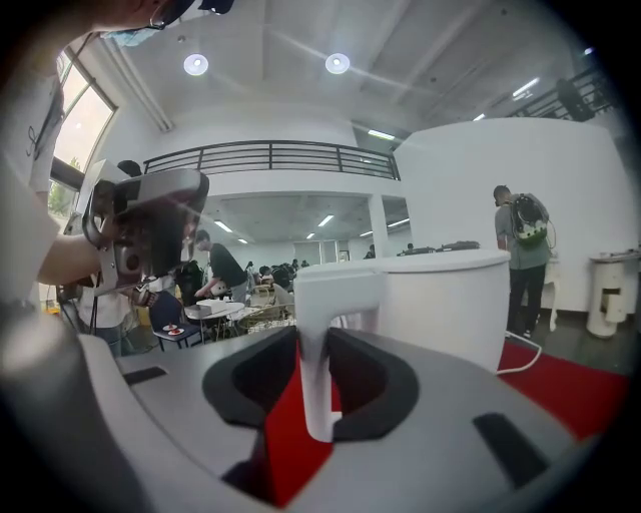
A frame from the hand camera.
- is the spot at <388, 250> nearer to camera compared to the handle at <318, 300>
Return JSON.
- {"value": false}
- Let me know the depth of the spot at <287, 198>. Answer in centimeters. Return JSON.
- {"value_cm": 311.9}
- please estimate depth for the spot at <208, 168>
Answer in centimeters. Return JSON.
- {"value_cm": 236.0}
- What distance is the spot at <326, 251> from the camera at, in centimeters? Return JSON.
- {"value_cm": 564.4}
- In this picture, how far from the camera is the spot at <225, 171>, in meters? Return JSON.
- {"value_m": 2.430}
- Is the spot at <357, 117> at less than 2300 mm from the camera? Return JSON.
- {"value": false}
